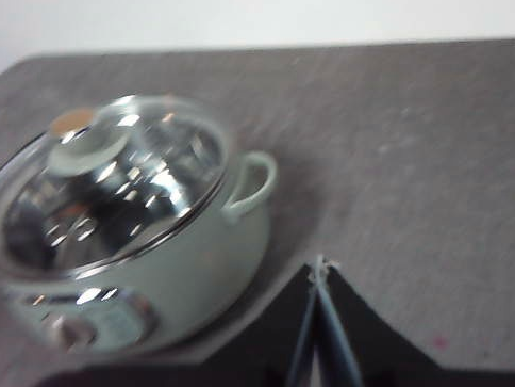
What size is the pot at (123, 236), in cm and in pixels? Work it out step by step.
True size ≈ 23.0 cm
Opposite edges: (28, 324), (225, 127)
Size in pixels = √((225 − 28)² + (324 − 127)²) = 279 px
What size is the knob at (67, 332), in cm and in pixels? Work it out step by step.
True size ≈ 3.9 cm
Opposite edges: (43, 328), (95, 337)
Size in pixels = √((95 − 43)² + (337 − 328)²) = 53 px
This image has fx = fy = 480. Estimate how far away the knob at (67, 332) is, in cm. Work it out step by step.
Distance from the camera = focal length × true size / size in pixels = 480 × 3.9 / 53 = 35.3 cm
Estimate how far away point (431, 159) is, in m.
0.564
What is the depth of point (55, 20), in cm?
93.1
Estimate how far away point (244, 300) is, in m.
0.467
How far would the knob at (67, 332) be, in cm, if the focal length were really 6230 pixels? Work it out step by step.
Distance from the camera = focal length × true size / size in pixels = 6230 × 3.9 / 53 = 458.4 cm
